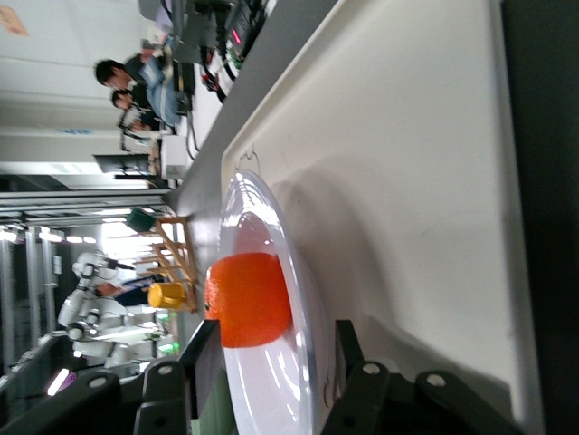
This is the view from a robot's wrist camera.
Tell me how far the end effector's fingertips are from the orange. The fingertips are 7.0 centimetres from the orange.
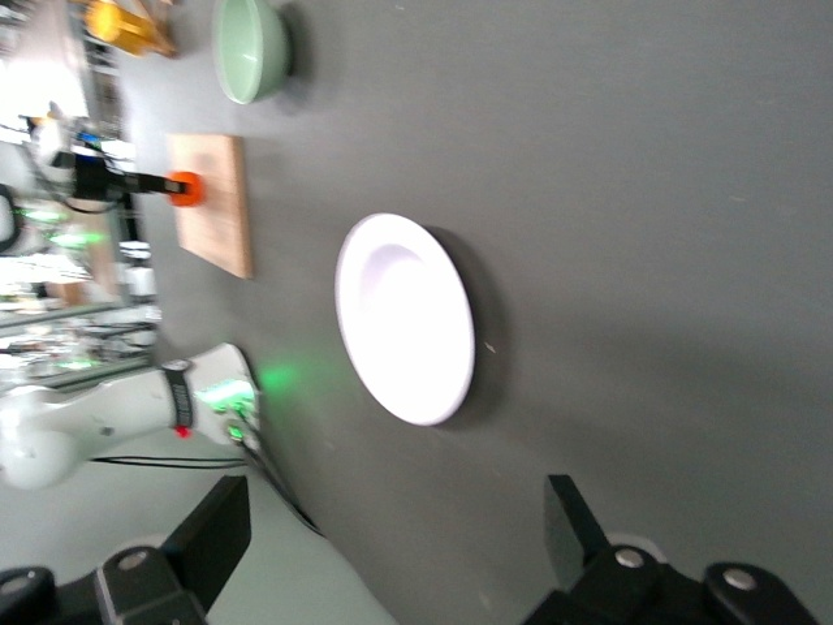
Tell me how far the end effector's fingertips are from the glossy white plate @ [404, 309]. The fingertips are 38.6 centimetres from the glossy white plate.
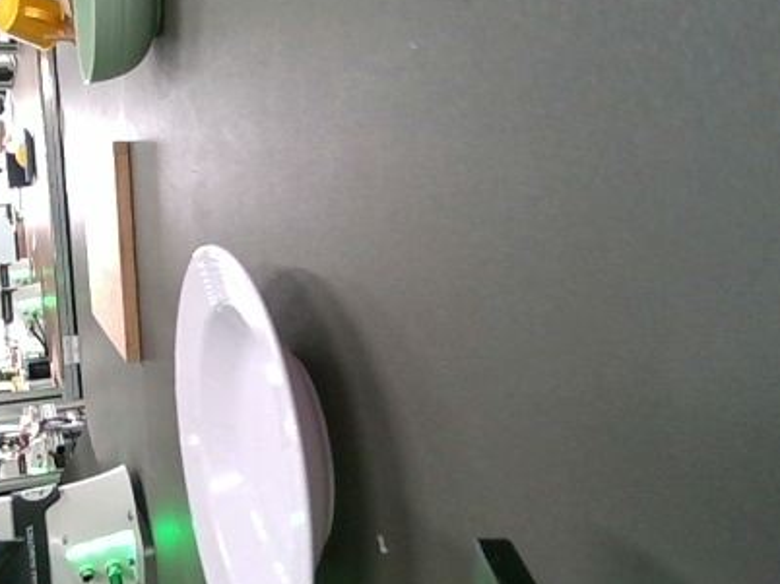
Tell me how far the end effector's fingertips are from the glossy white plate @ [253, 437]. The fingertips are 24.8 centimetres from the glossy white plate.
